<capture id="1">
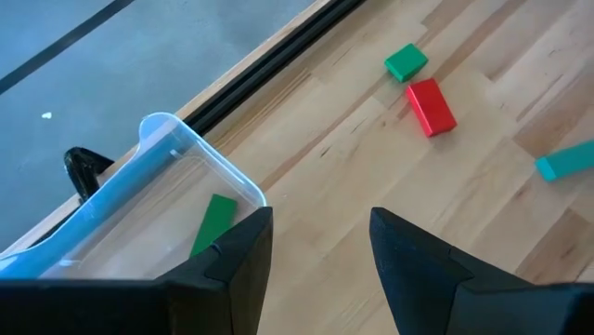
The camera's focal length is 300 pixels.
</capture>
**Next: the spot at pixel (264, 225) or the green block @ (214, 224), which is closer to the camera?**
The spot at pixel (264, 225).

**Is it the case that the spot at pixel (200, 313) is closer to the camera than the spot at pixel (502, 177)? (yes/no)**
Yes.

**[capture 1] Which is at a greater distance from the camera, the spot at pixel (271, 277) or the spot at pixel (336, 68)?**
The spot at pixel (336, 68).

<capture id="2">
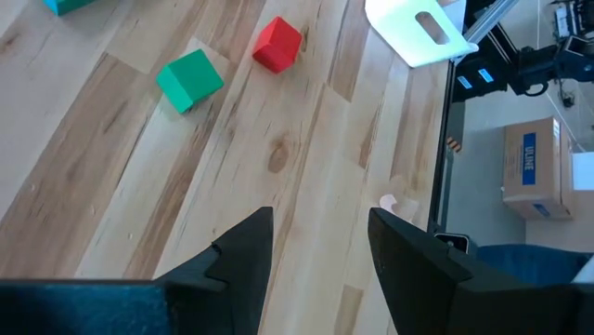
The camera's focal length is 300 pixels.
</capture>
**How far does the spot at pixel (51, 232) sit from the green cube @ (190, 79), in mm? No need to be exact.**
128 millimeters.

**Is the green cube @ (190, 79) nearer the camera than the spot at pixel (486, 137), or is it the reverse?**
The green cube @ (190, 79).

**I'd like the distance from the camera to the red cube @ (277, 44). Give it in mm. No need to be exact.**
257 millimeters.

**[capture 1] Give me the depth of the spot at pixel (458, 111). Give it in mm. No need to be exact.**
334 millimeters.

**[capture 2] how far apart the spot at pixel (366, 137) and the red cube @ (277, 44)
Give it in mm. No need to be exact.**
156 millimeters.

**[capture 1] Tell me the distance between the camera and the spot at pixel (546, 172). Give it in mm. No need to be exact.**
304 millimeters.

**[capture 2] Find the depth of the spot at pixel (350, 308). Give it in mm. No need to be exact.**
316 millimeters.

